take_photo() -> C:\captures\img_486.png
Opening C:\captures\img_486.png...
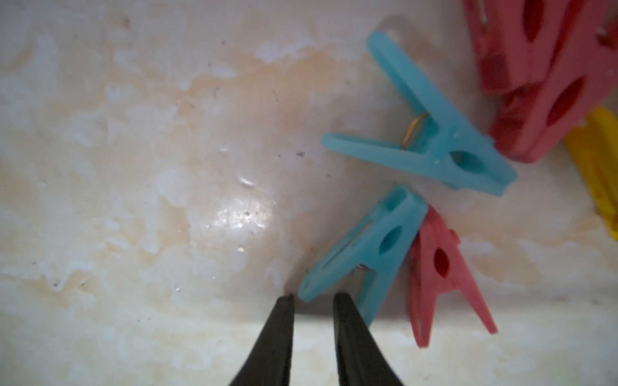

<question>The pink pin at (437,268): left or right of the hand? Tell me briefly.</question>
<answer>Right, judging by the image.</answer>
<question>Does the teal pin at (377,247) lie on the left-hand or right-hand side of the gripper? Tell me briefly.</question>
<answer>Looks like right.</answer>
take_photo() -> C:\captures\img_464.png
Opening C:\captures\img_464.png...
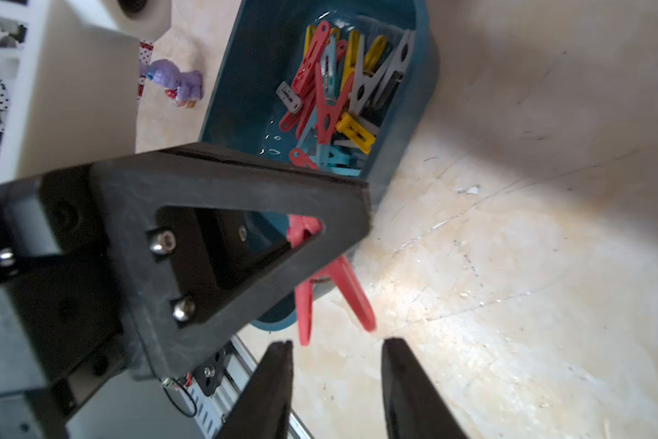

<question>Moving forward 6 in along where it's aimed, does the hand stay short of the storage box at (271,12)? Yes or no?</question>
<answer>Yes</answer>
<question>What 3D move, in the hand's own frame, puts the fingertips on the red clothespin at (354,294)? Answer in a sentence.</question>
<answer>Shift 0.1 in to the right, 0.1 in up and 1.0 in forward.</answer>
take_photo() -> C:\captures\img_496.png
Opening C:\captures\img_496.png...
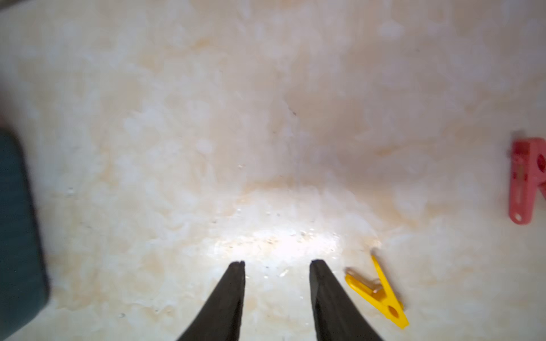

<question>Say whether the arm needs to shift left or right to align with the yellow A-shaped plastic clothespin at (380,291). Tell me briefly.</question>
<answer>The yellow A-shaped plastic clothespin at (380,291)? right.</answer>
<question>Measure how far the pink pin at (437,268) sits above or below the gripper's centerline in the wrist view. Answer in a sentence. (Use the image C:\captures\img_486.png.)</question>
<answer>Offset is 1.2 in up.</answer>
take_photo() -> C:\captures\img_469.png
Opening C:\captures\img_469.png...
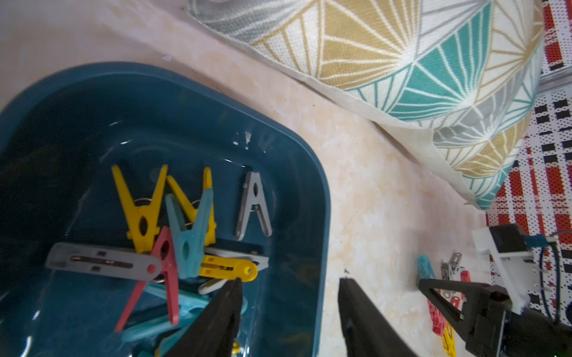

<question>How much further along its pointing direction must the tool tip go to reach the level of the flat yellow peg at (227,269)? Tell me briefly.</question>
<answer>Around 1.5 in forward.</answer>
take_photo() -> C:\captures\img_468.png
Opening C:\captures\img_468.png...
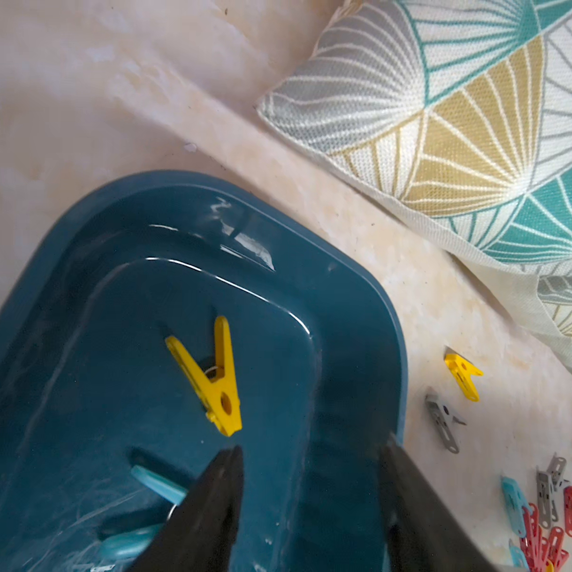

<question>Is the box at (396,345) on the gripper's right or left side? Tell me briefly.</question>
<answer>Should be right.</answer>
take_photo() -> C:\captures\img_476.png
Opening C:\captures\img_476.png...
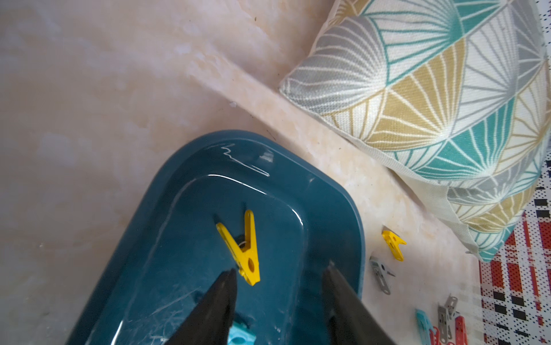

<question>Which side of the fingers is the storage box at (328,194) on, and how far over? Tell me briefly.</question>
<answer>Approximately 1.7 in to the right.</answer>
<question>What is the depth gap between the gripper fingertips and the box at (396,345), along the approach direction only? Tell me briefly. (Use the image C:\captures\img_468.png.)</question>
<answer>Around 3.1 in to go.</answer>
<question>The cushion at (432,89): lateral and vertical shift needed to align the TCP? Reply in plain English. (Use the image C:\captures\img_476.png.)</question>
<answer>4.4 in to the right and 2.9 in up to line up with the cushion at (432,89).</answer>
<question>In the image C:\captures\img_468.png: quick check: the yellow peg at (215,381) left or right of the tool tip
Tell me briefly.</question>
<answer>Left!</answer>
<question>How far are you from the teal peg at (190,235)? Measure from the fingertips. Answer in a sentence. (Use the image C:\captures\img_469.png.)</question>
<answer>I'd put it at 3.1 in.</answer>
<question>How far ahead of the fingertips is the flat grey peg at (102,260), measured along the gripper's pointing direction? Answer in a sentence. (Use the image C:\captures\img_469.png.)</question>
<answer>I'd say 0.7 in.</answer>
